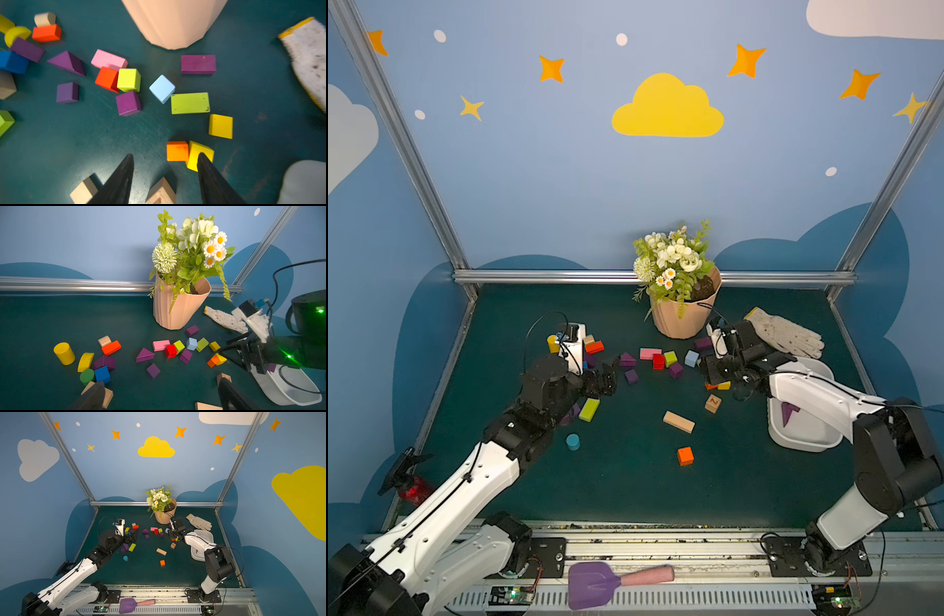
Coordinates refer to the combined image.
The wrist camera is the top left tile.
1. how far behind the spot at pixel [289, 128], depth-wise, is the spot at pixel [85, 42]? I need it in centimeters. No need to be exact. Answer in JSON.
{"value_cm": 6}
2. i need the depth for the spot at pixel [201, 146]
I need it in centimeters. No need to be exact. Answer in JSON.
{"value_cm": 16}
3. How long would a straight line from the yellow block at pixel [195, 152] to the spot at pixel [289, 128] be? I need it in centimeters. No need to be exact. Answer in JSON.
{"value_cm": 16}
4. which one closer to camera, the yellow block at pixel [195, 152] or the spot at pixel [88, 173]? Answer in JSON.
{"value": "yellow block at pixel [195, 152]"}
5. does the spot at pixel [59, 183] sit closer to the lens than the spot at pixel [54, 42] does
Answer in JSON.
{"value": true}
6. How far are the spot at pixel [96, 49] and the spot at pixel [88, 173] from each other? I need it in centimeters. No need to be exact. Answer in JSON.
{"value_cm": 22}
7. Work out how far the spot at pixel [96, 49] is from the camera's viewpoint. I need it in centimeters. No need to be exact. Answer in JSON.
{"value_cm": 24}
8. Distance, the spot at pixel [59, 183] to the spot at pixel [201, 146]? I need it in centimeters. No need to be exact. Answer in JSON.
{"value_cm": 23}
